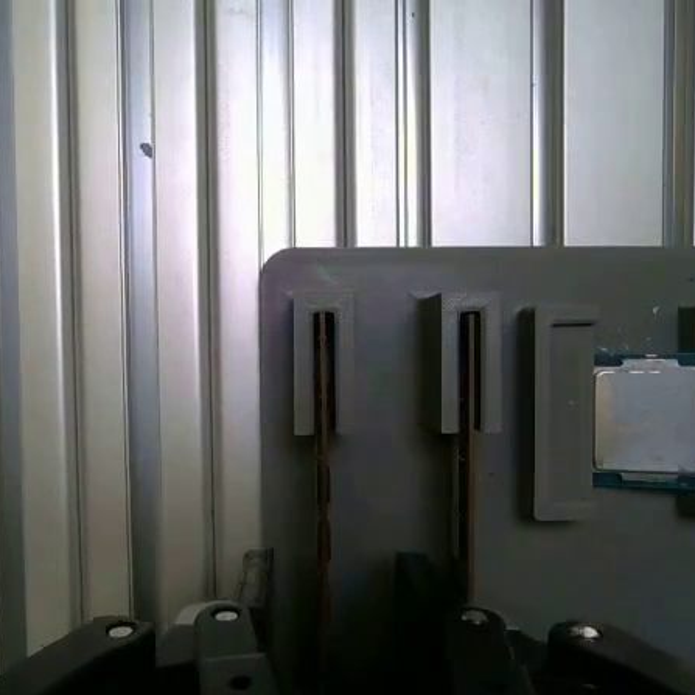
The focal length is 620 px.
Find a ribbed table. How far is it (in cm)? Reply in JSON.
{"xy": [30, 311], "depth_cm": 17.7}
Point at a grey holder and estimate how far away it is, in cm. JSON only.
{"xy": [386, 468], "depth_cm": 17.3}
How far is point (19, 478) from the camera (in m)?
0.179
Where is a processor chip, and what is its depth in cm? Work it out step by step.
Location: (658, 422)
Endpoints: (660, 356), (660, 487)
Span in the image = 487 − 356 = 131 px
Real span ≈ 3.6 cm
Depth = focal length × real span ÷ span in the image = 620 × 3.6 ÷ 131 = 17.0 cm
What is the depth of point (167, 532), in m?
0.180
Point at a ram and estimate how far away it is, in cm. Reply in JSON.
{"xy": [324, 451], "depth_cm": 16.2}
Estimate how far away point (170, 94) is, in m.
0.175
